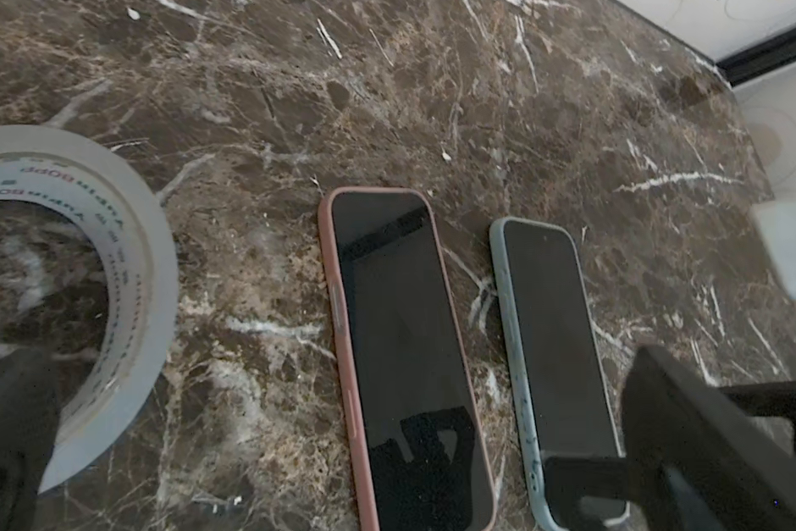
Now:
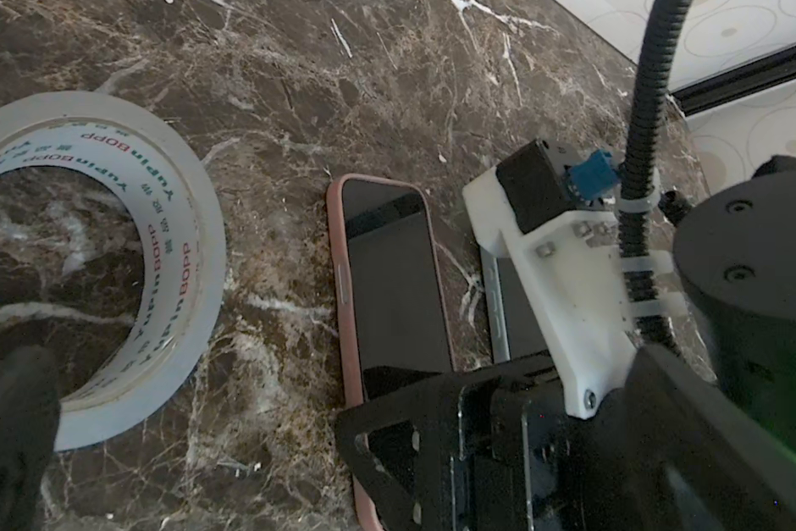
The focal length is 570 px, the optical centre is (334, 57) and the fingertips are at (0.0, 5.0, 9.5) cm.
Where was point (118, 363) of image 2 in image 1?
[76, 402]
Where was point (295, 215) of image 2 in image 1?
[278, 230]
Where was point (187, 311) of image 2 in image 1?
[134, 347]
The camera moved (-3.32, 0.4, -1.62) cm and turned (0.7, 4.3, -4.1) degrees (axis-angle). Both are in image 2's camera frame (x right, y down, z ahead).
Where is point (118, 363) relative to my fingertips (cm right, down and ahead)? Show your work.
Same point in image 1: (76, 402)
Lens distortion: small
Corrected for the turn = (76, 402) rotated by (-0.7, -4.3, 4.1) degrees = (-6, 404)
Disparity in x = -6 - 118 = -124 px
Pixels from centre = -6 - 334 = -340 px
Depth = (focal length * move right - pixels from centre * move ahead) / disparity = (570 * (-3.32) - (-340) * (-1.62)) / (-124) = (-1892.4 - 550.8) / (-124) = -2443.2 / (-124) = 19.7 cm
Right of the camera ≈ -7.5 cm
Down from the camera ≈ 9.9 cm
From the fingertips = (right, down, depth) - fingertips = (-7.5, 9.9, 19.7) - (0.0, 5.0, 9.5) = (-7.5, 4.9, 10.2) cm
Between the fingers? no
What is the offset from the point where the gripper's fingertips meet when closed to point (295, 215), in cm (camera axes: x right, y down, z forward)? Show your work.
Same point in image 1: (278, 230)
Lens distortion: small
Corrected for the turn = (278, 230) rotated by (-0.7, -4.3, 4.1) degrees = (221, 234)
Disparity in x = 221 - 295 = -74 px
Pixels from centre = 221 - 334 = -113 px
Depth = (focal length * move right - pixels from centre * move ahead) / disparity = (570 * (-3.32) - (-113) * (-1.62)) / (-74) = (-1892.4 - 183.06) / (-74) = -2075.46 / (-74) = 28.0 cm
Right of the camera ≈ -2.0 cm
Down from the camera ≈ 7.3 cm
From the fingertips = (right, down, depth) - fingertips = (-2.0, 7.3, 28.0) - (0.0, 5.0, 9.5) = (-2.0, 2.3, 18.5) cm
Between the fingers? no
